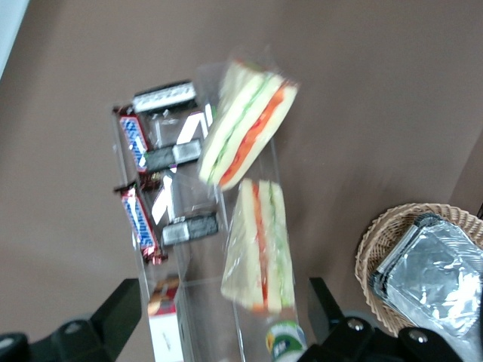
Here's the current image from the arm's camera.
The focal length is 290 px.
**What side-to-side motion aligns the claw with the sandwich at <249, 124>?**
1.3 centimetres right

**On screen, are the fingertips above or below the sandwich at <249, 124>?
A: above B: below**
B

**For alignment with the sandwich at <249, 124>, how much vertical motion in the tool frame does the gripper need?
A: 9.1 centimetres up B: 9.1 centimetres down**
A

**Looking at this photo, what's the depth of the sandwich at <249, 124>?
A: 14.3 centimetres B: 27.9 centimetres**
B

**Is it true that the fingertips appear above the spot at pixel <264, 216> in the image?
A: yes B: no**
B

